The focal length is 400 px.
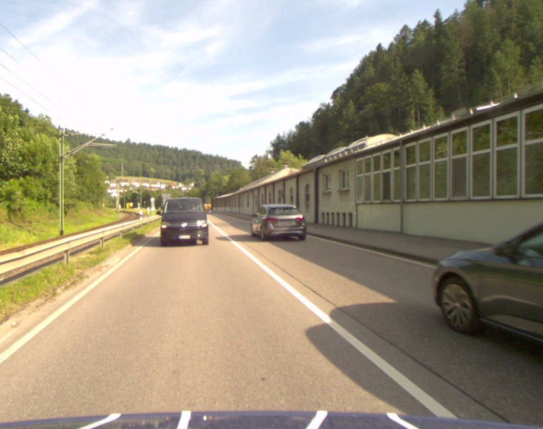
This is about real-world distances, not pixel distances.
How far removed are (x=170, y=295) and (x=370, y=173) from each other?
16114 millimetres

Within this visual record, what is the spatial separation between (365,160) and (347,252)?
33.4 ft

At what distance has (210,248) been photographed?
14738mm

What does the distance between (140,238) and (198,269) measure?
9.36 meters

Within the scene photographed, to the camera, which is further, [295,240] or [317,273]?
[295,240]

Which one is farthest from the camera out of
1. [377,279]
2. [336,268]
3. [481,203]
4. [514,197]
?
[481,203]

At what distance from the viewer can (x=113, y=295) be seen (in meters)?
7.33

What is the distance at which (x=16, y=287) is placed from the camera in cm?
697

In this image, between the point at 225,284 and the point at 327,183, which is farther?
the point at 327,183

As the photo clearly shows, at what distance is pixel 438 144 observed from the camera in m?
17.6

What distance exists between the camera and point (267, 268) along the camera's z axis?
1020cm

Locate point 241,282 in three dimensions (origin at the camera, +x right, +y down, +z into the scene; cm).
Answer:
(-71, 143, 850)

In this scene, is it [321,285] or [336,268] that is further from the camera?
[336,268]

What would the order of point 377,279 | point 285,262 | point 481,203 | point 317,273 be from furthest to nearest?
point 481,203, point 285,262, point 317,273, point 377,279

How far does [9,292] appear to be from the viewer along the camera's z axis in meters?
6.34

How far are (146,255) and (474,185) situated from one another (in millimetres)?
10869

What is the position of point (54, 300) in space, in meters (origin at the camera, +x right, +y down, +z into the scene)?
(-3.90, 1.56, 6.58)

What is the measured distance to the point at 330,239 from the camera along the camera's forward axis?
56.9 ft

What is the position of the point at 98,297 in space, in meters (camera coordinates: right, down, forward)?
(-3.27, 1.57, 7.07)

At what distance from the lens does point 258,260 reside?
38.3 ft

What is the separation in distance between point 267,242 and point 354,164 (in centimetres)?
940

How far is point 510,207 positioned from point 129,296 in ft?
36.1

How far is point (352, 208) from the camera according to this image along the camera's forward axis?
79.7 feet
